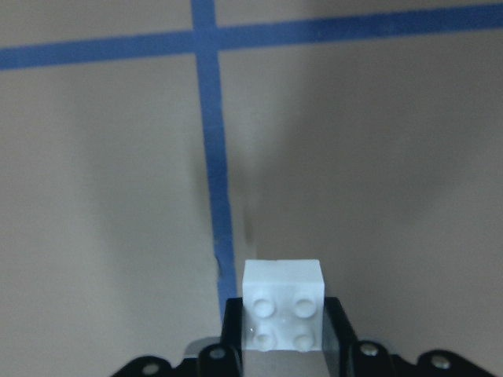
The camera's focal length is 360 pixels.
The block at <284, 290> width? Measure in cm.
3.1 cm

